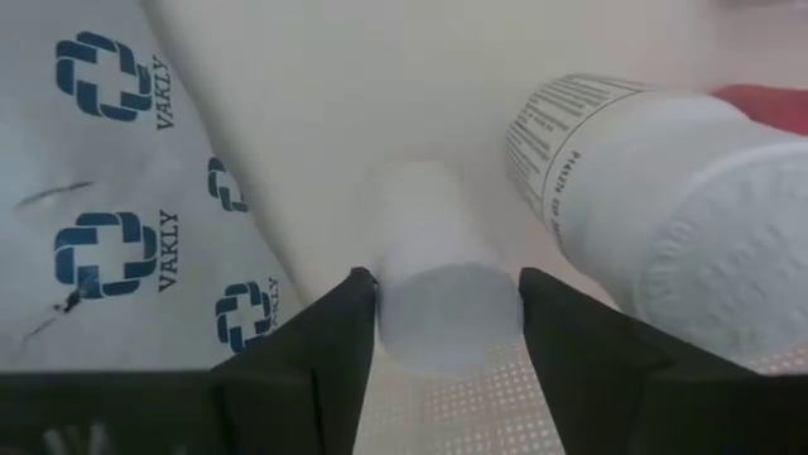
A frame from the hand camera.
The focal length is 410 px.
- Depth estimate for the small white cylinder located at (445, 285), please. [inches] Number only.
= 3.6
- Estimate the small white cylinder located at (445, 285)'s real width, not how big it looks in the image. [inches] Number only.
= 1.1
